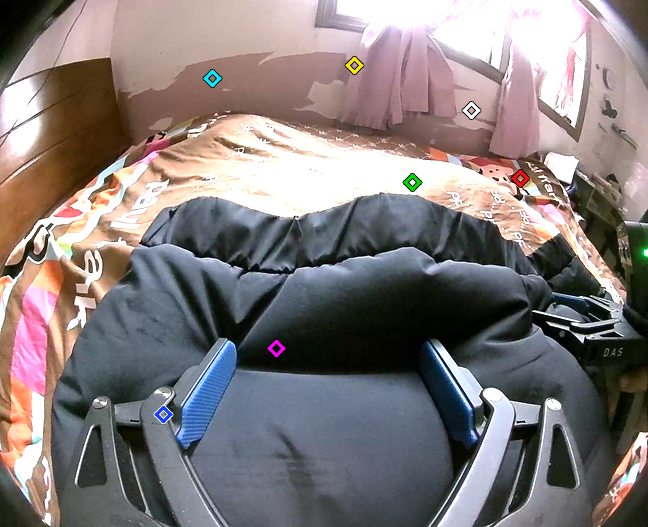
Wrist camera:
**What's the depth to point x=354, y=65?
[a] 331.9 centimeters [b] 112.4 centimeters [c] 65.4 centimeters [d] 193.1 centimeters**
[c]

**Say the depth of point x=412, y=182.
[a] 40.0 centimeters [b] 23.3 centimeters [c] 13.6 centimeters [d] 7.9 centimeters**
[a]

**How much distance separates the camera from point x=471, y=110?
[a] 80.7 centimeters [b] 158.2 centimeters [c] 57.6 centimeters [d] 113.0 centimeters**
[a]

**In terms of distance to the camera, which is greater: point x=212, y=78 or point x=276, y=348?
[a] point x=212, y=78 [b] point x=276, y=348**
[a]

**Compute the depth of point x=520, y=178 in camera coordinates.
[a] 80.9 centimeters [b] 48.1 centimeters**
[a]

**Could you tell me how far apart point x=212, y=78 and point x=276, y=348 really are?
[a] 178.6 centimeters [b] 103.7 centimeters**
[b]

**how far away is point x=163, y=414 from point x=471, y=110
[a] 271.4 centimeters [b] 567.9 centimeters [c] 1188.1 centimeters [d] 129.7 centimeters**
[d]

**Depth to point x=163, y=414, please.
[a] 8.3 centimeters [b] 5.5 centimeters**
[b]

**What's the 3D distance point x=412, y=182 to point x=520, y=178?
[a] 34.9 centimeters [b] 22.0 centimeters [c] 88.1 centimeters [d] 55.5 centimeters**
[c]

